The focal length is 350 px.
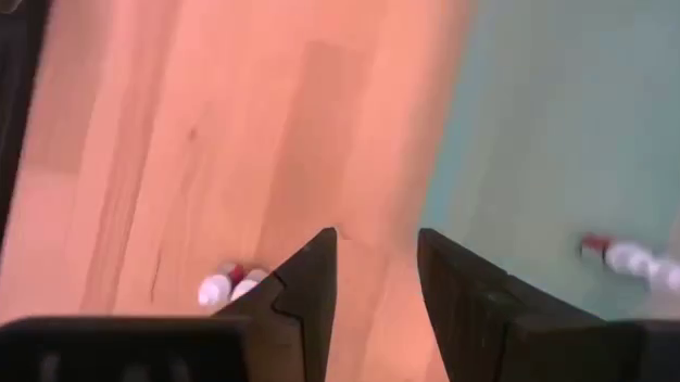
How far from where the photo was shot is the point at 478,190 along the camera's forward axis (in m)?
0.243

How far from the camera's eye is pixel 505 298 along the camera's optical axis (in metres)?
0.062

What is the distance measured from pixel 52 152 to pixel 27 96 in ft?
0.141

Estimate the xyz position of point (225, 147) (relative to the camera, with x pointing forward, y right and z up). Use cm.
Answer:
(24.7, -8.0, 3.1)

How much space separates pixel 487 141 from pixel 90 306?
1.013 feet

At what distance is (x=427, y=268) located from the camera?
0.304 ft

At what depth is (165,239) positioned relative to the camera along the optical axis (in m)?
0.251

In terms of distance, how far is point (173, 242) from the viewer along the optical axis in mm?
251

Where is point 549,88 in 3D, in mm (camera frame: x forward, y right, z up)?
(238, 142, 70)

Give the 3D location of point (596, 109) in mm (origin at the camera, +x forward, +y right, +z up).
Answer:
(238, 175, 56)

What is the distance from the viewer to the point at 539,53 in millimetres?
237

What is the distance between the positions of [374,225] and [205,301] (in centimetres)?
12.3

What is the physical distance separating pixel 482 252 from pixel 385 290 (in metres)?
0.073

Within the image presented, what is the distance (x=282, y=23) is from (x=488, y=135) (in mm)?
160

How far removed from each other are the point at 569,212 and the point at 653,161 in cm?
6.5

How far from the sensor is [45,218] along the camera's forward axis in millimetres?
253

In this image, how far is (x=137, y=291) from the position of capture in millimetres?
254

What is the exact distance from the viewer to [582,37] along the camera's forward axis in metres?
0.236
